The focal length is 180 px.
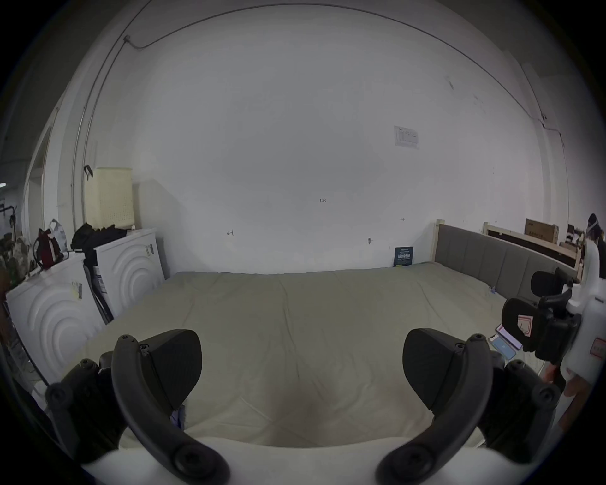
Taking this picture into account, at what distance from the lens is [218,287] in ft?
3.042

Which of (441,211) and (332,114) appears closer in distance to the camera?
(332,114)

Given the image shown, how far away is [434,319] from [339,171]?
1013 mm

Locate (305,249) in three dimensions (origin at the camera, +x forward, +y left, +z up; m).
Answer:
(1.228, -0.014, -0.044)

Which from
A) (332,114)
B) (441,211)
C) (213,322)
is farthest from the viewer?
(441,211)

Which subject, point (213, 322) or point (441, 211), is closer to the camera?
point (213, 322)

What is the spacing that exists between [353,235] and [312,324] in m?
0.753

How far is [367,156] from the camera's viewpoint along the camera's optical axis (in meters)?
1.101

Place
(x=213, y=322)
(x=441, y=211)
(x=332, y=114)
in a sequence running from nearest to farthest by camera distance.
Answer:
(x=213, y=322) < (x=332, y=114) < (x=441, y=211)

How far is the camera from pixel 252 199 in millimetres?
1141

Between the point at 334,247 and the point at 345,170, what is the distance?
0.537 m

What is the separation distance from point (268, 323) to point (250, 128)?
3.853 feet

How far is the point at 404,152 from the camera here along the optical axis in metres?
1.094

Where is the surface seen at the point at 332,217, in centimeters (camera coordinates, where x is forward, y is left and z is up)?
(118.8, -19.6, 17.5)

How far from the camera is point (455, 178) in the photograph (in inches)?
44.81

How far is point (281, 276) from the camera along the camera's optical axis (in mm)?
1105

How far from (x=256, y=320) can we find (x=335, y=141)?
3.774ft

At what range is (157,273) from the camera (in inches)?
40.52

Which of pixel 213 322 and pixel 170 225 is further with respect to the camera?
pixel 170 225

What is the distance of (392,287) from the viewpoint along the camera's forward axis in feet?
2.887

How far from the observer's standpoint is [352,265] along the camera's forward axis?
126.9cm

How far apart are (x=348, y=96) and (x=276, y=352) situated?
154.2cm

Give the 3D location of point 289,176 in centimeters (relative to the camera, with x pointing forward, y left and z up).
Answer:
(111.6, 9.2, 43.8)
